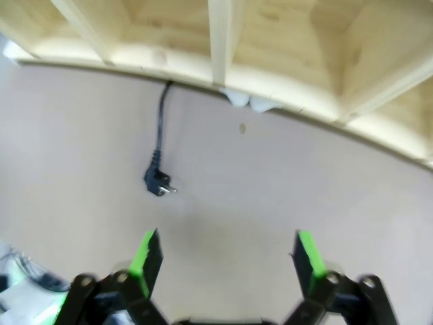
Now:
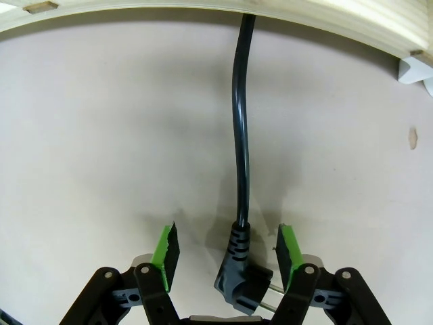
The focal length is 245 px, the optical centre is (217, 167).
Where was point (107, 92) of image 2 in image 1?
[120, 101]
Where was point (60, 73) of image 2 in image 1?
[102, 91]
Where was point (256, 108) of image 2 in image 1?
[171, 113]
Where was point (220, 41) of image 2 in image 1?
[163, 89]
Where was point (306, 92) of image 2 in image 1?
[190, 108]
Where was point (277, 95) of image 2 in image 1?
[179, 108]
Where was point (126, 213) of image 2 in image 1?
[114, 149]
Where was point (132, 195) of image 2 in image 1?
[119, 141]
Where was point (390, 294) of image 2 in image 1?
[247, 222]
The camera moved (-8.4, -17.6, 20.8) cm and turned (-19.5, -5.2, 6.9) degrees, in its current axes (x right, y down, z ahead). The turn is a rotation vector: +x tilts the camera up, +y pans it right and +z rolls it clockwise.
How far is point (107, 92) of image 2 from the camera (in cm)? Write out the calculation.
Match in image 1: (120, 101)
Lens distortion: too large to triangulate
Depth ≈ 14.7 cm
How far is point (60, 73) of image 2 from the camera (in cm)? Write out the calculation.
Match in image 1: (102, 91)
Lens distortion: too large to triangulate
Depth ≈ 14.5 cm
